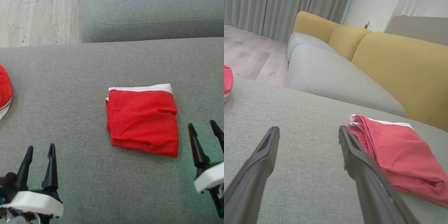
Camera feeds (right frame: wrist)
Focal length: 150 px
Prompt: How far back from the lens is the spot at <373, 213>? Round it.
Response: Somewhere near 6 cm.

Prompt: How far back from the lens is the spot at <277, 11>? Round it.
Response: Somewhere near 302 cm.

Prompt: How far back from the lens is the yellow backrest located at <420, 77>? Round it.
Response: Somewhere near 87 cm.

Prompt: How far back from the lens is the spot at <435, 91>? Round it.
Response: Somewhere near 78 cm.

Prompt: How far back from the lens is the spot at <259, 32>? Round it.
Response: Somewhere near 308 cm.

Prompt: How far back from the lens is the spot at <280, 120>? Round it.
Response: Somewhere near 26 cm.

